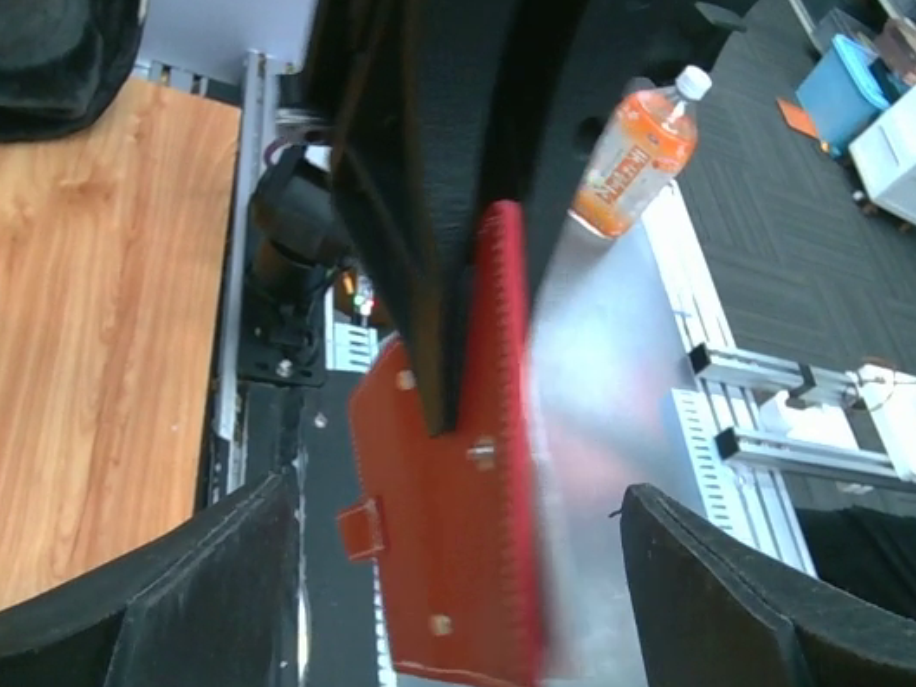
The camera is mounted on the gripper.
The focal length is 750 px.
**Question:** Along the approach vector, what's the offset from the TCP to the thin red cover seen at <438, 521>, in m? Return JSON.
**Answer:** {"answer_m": 0.015}

